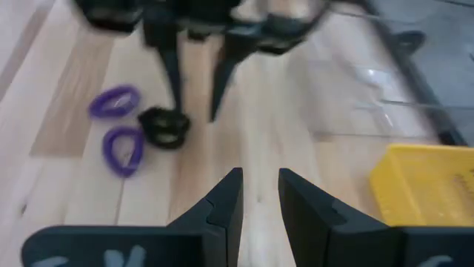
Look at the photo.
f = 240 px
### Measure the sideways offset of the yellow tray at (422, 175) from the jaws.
23.4 cm right.

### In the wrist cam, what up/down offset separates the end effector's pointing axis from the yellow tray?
10.7 cm down.

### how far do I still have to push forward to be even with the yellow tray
18.3 cm.

